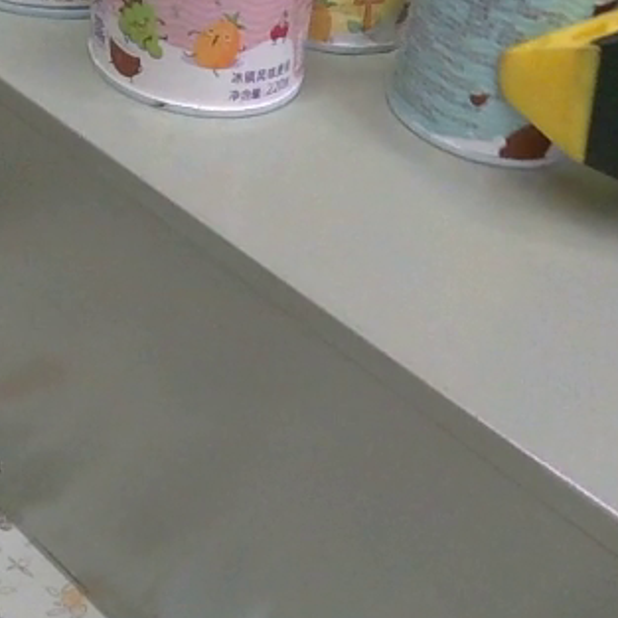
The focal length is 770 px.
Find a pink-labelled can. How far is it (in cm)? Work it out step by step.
Location: (202, 4)
Endpoints: (93, 20), (309, 20)
Span in pixels = 309 − 93 = 216 px
Actual span ≈ 6.9 cm
Depth = focal length × actual span / span in pixels = 770 × 6.9 / 216 = 24.6 cm
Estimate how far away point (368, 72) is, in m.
0.296
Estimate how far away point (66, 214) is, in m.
0.264
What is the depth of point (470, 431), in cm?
19.1
